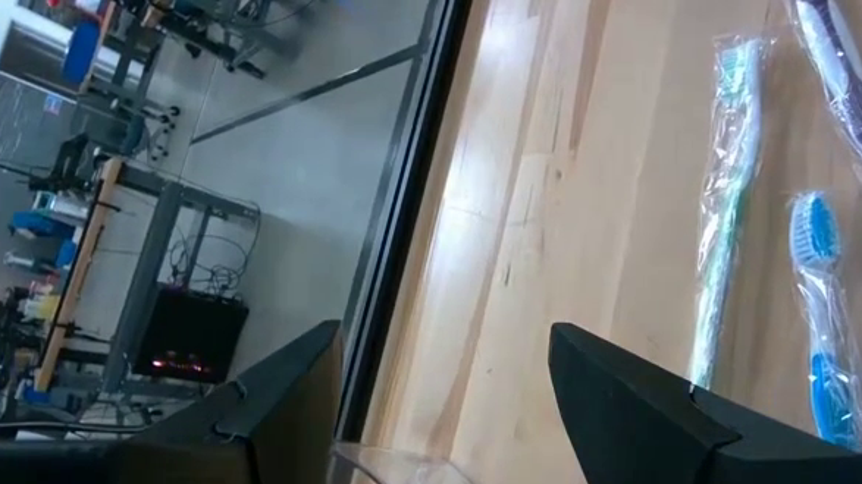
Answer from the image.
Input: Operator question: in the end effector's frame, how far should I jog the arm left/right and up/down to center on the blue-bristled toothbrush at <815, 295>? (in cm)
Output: right 16.1 and down 2.2
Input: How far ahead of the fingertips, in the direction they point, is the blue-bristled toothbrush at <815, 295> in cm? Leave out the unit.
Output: 8.4
